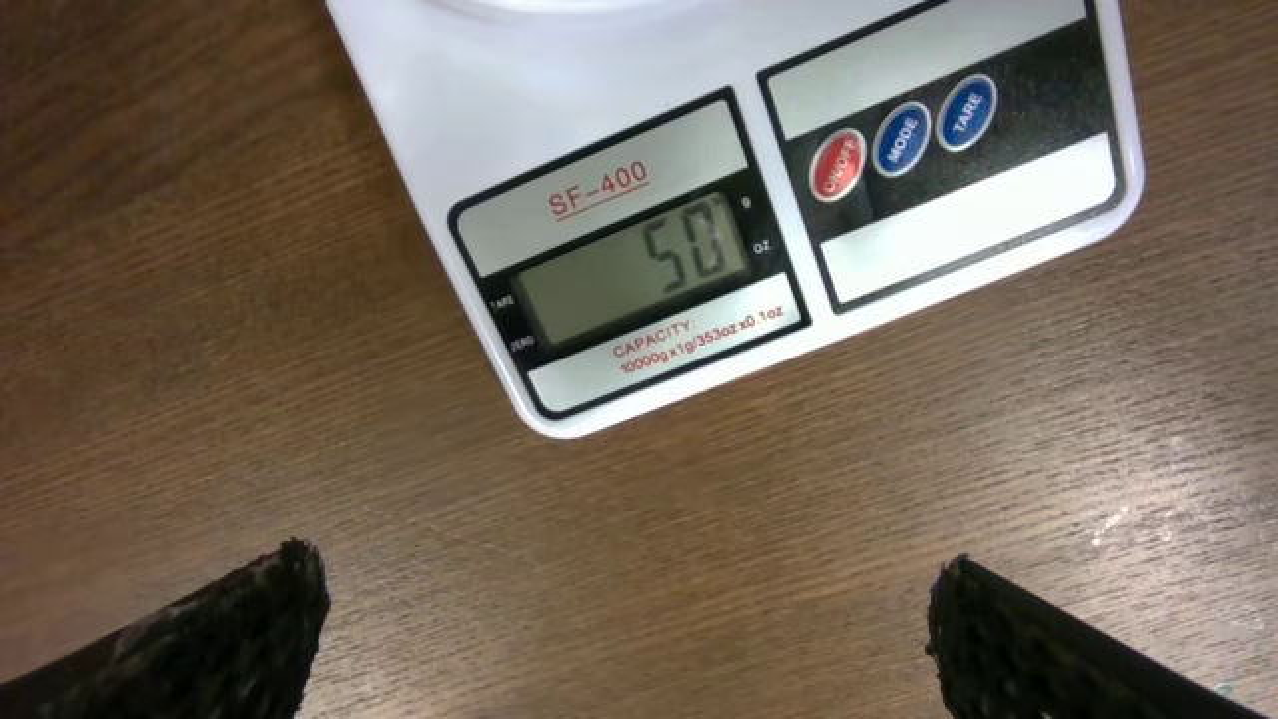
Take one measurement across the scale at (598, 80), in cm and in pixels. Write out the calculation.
True span ≈ 15.9 cm
Edge pixels: (424, 219), (1125, 219)
Span in the image = 1125 − 424 = 701 px
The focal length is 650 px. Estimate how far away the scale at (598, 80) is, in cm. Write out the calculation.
Distance = focal length × true span ÷ span in the image = 650 × 15.9 ÷ 701 = 14.7 cm
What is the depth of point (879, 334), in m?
0.167
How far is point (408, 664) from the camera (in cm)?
19.1
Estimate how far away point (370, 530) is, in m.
0.184
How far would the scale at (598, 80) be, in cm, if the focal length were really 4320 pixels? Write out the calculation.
Distance = focal length × true span ÷ span in the image = 4320 × 15.9 ÷ 701 = 98.0 cm
